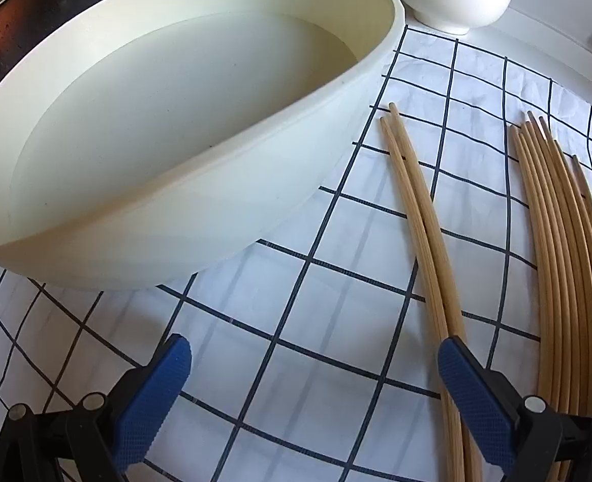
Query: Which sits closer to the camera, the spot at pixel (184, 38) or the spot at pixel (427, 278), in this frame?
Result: spot at pixel (427, 278)
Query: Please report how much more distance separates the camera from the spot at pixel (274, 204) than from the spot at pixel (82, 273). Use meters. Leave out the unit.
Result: 0.025
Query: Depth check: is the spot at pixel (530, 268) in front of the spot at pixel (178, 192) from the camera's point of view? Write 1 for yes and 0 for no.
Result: 0
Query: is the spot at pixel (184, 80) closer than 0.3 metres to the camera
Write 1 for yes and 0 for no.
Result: 1
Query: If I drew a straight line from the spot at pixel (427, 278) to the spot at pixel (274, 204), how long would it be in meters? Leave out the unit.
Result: 0.076
